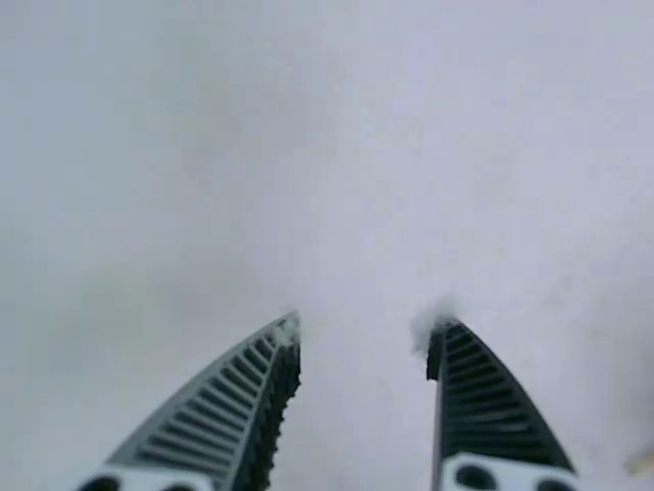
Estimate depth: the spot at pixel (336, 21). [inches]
8.2 inches
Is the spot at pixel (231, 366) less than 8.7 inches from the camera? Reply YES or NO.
YES
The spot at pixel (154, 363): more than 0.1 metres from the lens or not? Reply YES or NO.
YES
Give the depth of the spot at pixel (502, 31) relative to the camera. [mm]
202 millimetres
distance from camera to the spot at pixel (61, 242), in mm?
227 millimetres
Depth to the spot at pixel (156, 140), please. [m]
0.219 metres
